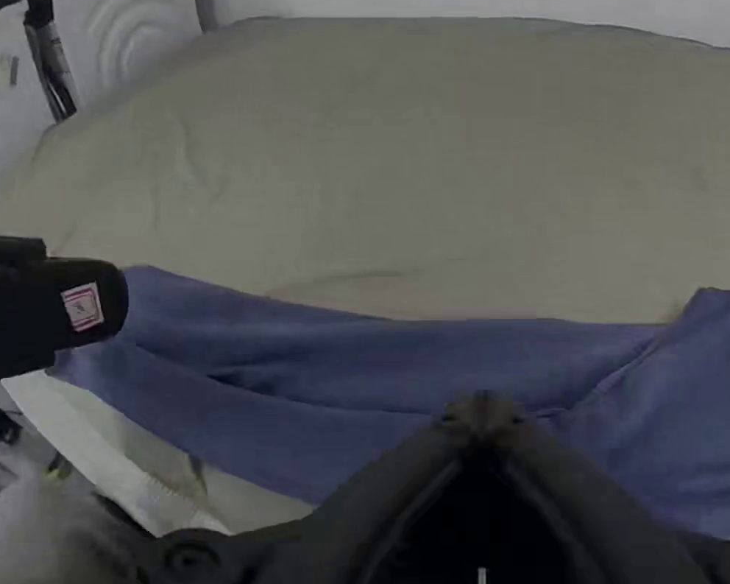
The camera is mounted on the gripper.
1. When you look at this picture and think about how far things are from the camera, which would you say is nearer, the surface at x=485, y=210 or the surface at x=162, y=252? Use a full sentence.
The nearer to the camera, of the surface at x=485, y=210 and the surface at x=162, y=252, is the surface at x=485, y=210.
2. Find the real distance, not the image one, between the surface at x=162, y=252 and the surface at x=263, y=45. I need it in inches. Use a full sentence.
Going straight from the surface at x=162, y=252 to the surface at x=263, y=45 covers 29.5 inches.
3. Does the camera see the surface at x=263, y=45 from a shorter distance than the surface at x=282, y=410? Yes or no?
no
